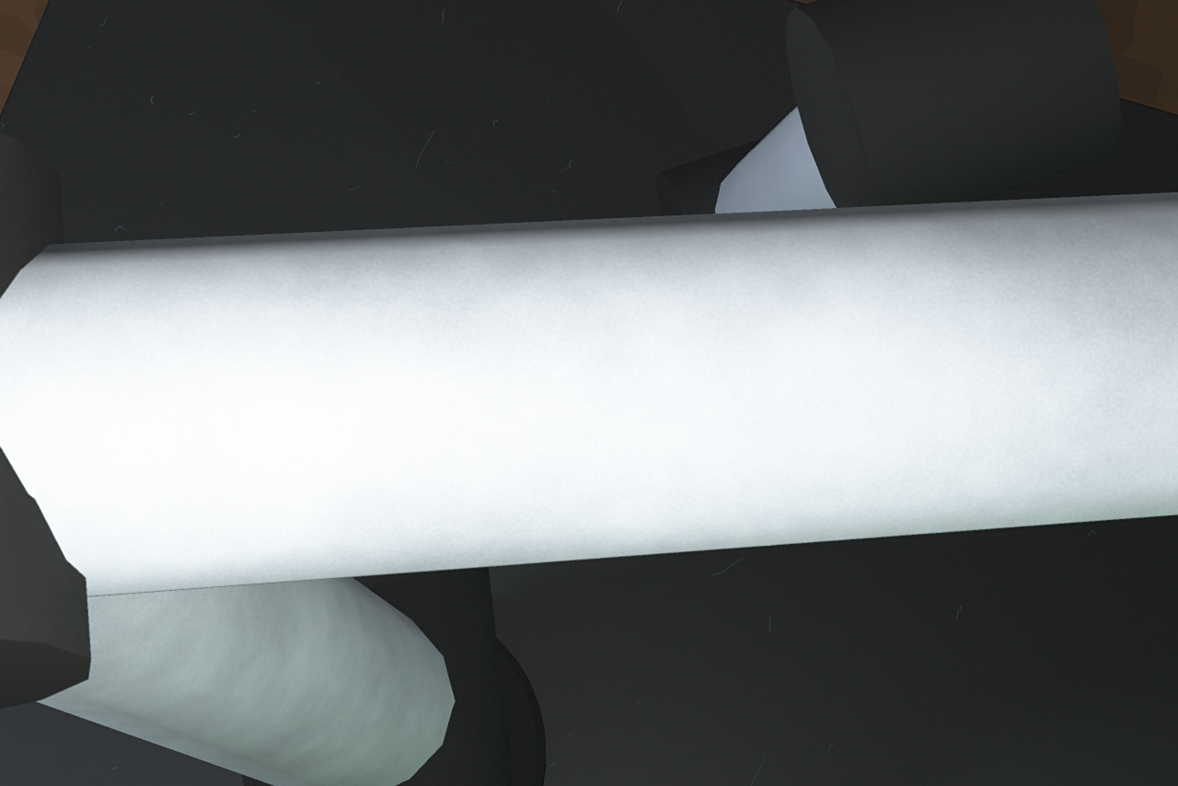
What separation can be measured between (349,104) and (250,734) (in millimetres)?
531

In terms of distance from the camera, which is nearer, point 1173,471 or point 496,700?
point 1173,471

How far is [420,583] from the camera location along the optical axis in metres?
1.006

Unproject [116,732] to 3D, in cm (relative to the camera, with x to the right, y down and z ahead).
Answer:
(-22.9, 16.4, 116.8)

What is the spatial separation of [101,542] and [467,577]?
19.29 inches

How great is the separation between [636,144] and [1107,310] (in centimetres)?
69.0

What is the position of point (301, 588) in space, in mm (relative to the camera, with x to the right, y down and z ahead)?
(-94, 64, 787)

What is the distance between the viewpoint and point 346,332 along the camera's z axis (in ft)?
1.791

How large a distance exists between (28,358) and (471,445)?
100 mm

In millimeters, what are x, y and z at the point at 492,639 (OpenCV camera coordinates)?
(-41, 106, 1040)

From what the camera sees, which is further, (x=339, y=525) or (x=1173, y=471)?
(x=1173, y=471)

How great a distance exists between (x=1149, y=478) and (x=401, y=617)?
1.429ft

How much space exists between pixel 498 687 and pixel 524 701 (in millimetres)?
106

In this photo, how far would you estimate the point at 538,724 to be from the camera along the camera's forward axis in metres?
1.137

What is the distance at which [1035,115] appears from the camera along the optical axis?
29.39 inches

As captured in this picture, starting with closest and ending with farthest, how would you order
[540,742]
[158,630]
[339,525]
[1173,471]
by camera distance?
[339,525]
[1173,471]
[158,630]
[540,742]

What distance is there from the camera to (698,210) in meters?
1.104

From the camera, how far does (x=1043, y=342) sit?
576mm

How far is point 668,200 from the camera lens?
113.5 cm

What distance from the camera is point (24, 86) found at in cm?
126.2

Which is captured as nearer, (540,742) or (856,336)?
(856,336)

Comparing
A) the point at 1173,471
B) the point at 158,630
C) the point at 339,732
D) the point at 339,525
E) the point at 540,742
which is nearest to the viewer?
the point at 339,525

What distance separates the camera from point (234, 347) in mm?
540
